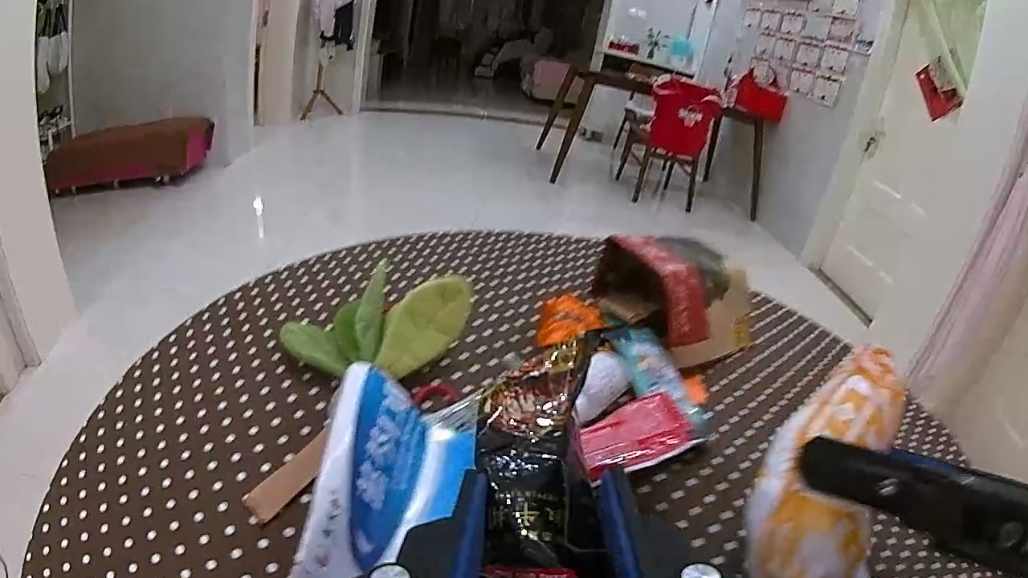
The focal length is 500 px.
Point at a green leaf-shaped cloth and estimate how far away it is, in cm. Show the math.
Pixel: (393, 330)
Edge pixels: (317, 370), (462, 275)
Apparent size = √((462 − 317)² + (370 − 275)²) = 173 px
Actual size ≈ 9.2 cm
Depth = focal length × actual size / apparent size = 500 × 9.2 / 173 = 26.6 cm
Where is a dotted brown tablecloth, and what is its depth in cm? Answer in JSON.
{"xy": [136, 466], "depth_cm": 16.9}
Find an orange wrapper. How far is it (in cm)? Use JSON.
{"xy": [565, 318], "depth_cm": 28.1}
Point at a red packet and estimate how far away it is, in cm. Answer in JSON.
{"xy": [634, 434], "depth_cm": 22.7}
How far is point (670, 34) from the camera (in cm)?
369.4
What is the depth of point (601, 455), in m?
0.218
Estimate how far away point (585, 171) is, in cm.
319.9
